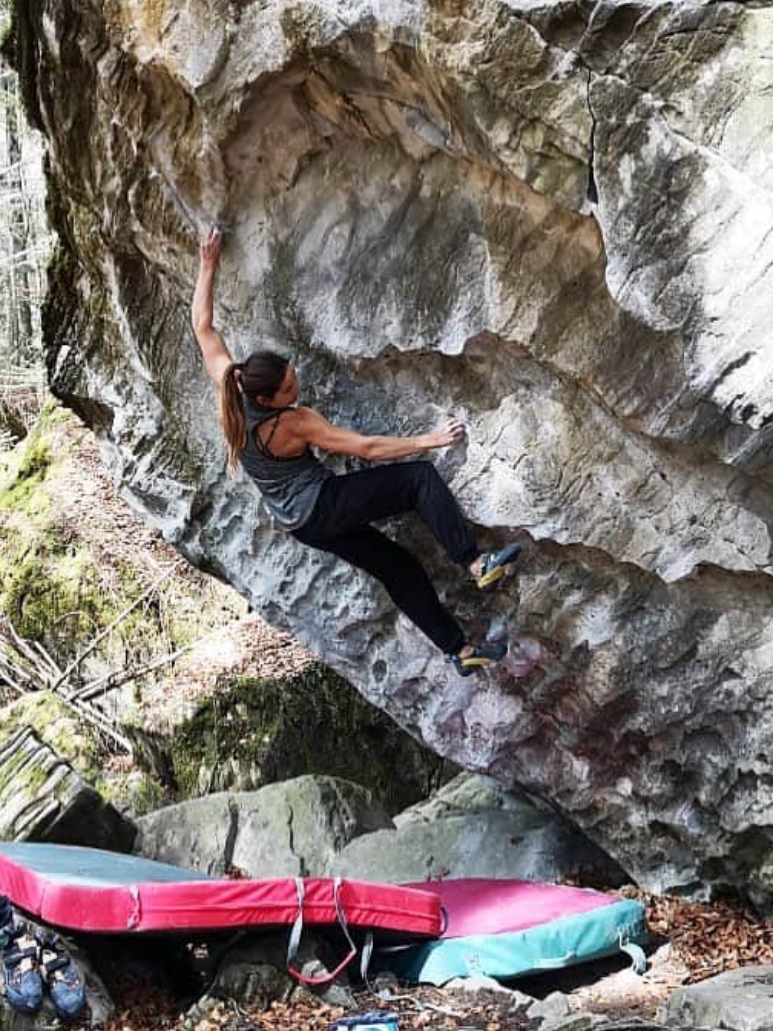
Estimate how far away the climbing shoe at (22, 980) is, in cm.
573.0
